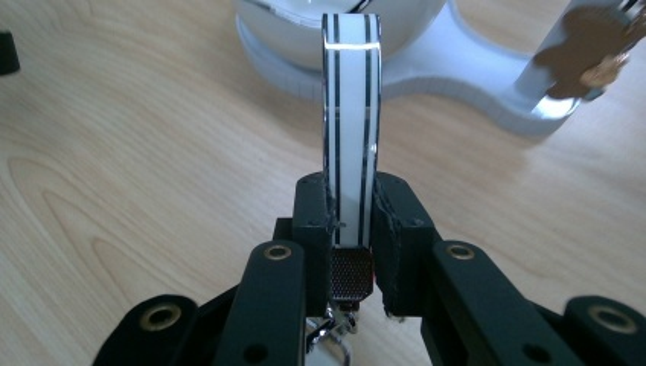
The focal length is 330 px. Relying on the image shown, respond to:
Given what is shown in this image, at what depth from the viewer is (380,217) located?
0.289 feet

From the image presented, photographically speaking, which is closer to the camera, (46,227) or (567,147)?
(46,227)

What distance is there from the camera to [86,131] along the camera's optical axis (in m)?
0.22

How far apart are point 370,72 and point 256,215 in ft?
0.40

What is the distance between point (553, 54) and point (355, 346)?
0.19 m

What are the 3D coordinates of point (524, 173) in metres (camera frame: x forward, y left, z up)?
(0.198, -0.122, 0.006)

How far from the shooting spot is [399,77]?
0.717 feet

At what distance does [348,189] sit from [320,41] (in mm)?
105

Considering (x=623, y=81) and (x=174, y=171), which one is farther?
(x=623, y=81)

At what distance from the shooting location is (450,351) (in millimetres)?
66

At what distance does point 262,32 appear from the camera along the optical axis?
18.4 centimetres

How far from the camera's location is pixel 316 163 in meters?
0.20

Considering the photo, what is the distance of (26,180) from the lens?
0.654 ft

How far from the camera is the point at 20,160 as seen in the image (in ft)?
0.68

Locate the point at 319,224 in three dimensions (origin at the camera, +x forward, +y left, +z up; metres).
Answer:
(0.076, 0.001, -0.010)

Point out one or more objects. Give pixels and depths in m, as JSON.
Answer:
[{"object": "striped strap", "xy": [348, 115], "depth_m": 0.087}]

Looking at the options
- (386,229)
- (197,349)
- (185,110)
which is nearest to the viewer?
(197,349)

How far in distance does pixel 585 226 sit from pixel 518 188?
39 millimetres
